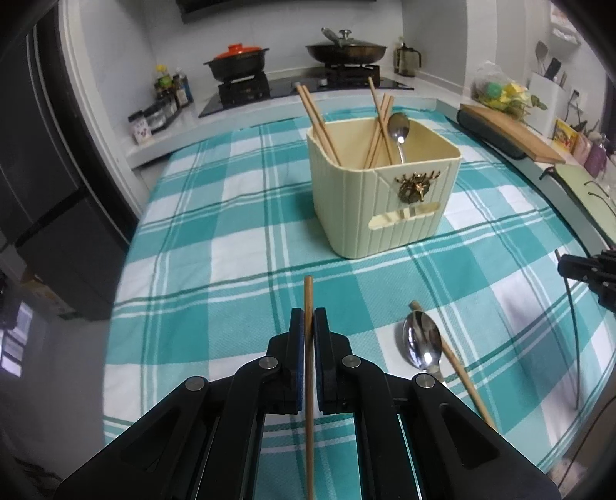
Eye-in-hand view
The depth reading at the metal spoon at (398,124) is 27 centimeters.
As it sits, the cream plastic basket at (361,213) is 12 centimeters tall.
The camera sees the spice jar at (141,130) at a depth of 53 centimeters.
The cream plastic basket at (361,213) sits 22 centimeters from the camera.
